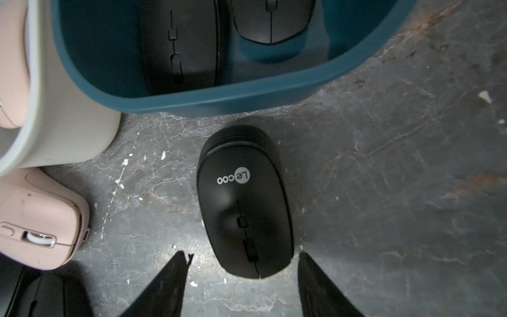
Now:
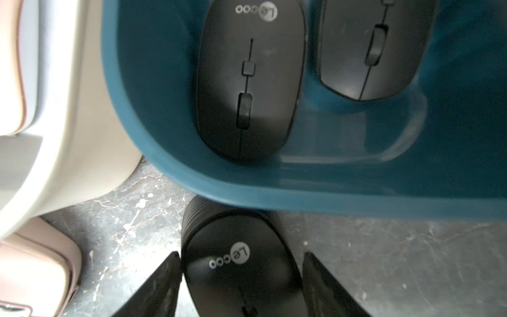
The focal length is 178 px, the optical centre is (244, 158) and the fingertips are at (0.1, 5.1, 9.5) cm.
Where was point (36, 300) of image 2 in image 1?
[58, 231]
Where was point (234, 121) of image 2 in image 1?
[171, 78]
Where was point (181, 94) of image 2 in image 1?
[130, 65]
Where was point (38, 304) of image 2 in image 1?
[59, 234]
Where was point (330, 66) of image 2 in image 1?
[242, 20]
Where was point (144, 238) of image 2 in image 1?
[130, 188]
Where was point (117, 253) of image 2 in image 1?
[113, 202]
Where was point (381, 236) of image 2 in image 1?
[312, 158]
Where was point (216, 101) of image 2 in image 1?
[156, 65]
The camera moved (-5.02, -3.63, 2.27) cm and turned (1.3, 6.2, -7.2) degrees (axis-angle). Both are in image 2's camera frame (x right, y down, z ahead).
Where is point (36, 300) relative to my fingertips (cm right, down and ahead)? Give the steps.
Same point in image 1: (58, 231)
Lens distortion: small
With the camera's turn undone = (58, 231) rotated by (-1.3, -6.2, 7.2) degrees = (1, 217)
Shift in y = 217 − 300 = -83 px
Pixels from centre = 217 − 158 = 59 px
Depth = (focal length × move down − pixels from centre × move ahead) ÷ shift = (178 × (-3.63) − 59 × 2.27) ÷ (-83) = (-646.14 − 133.93) ÷ (-83) = -780.07 ÷ (-83) = 9.4 cm
Right of the camera ≈ -11.0 cm
Down from the camera ≈ 7.1 cm
Offset = (right, down, depth) − fingertips = (-11.0, 7.1, 9.4) − (0.1, 5.1, 9.5) = (-11.1, 2.0, -0.1) cm
Would the fingertips close on that exact spot? no
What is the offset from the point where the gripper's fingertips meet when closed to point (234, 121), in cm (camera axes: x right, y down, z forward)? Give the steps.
Same point in image 1: (171, 78)
Lens distortion: small
With the camera's turn undone = (171, 78) rotated by (-1.3, -6.2, 7.2) degrees = (159, 69)
Shift in x = 159 − 234 = -75 px
Pixels from centre = 159 − 244 = -85 px
Depth = (focal length × move right − pixels from centre × move ahead) ÷ shift = (178 × (-5.02) − (-85) × 2.27) ÷ (-75) = (-893.56 − (-192.95)) ÷ (-75) = -700.61 ÷ (-75) = 9.3 cm
Right of the camera = (x − centre x) × depth ÷ focal length = (234 − 244) × 9.3 ÷ 178 = -0.5 cm
Down from the camera = (y − centre y) × depth ÷ focal length = (121 − 158) × 9.3 ÷ 178 = -1.9 cm
Offset = (right, down, depth) − fingertips = (-0.5, -1.9, 9.3) − (0.1, 5.1, 9.5) = (-0.6, -7.0, -0.2) cm
Would the fingertips close on that exact spot? no
